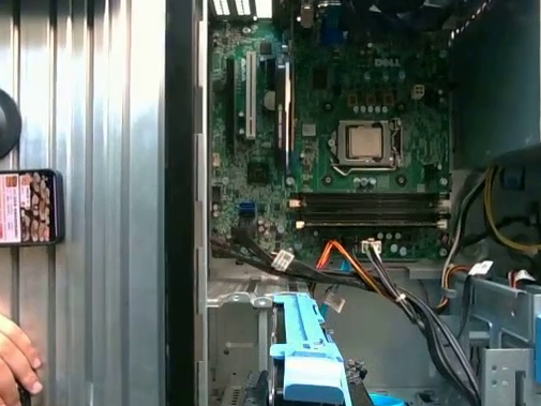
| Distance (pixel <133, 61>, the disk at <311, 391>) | 17 inches |
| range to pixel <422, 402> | 16 inches |
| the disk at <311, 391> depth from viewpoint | 5 inches |
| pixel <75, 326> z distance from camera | 18 inches |
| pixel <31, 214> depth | 17 inches |
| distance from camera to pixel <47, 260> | 18 inches |
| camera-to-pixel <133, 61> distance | 18 inches |
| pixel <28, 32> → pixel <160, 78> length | 6 inches |
